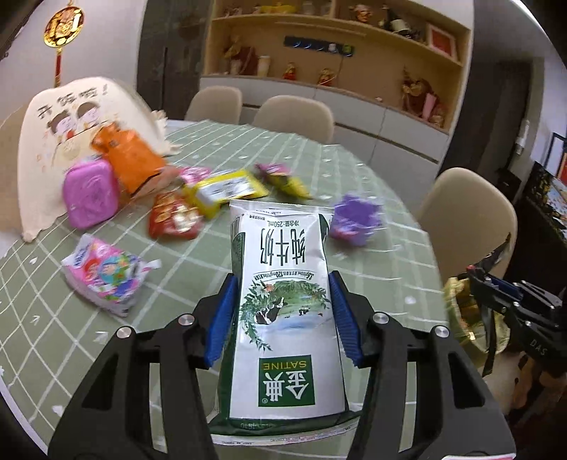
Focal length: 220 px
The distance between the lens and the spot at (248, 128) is 0.680 meters.
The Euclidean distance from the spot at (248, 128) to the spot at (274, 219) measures 0.637 meters.
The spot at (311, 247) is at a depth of 0.128 meters.
